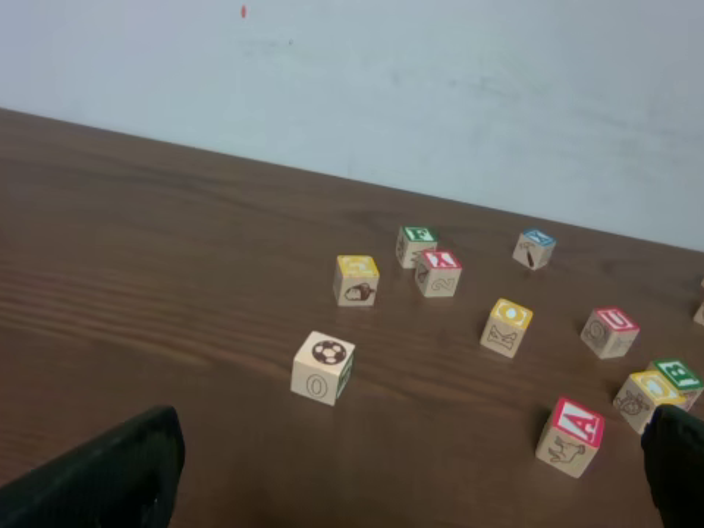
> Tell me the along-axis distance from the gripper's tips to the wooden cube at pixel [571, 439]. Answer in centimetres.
approximately 13.8 cm
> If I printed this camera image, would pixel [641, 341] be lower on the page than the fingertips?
no
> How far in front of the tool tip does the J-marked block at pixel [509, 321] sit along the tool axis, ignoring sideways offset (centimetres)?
approximately 24.1 cm
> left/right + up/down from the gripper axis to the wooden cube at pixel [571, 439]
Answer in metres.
0.097 m to the right, 0.146 m down
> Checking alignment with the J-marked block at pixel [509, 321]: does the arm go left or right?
right
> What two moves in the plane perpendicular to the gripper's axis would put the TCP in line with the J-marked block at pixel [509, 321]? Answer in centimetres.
7.7 cm to the right, 12.9 cm down
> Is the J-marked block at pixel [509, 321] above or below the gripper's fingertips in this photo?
above
